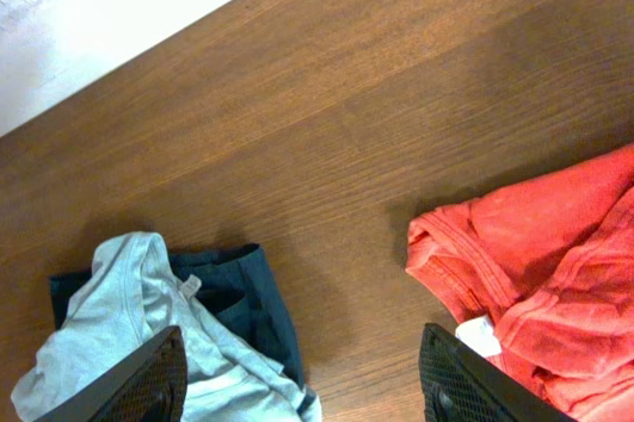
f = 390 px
(1) Someone sharing the camera's viewpoint is told to glance toward the orange cloth at column 555, row 255. With 12 o'clock straight ahead, should they glance nearer 9 o'clock or 3 o'clock?
Solution: 3 o'clock
(2) If this photo were rotated 90 degrees clockwise, would the grey-blue garment at column 133, row 301 end up nearer the top or bottom?
Solution: top
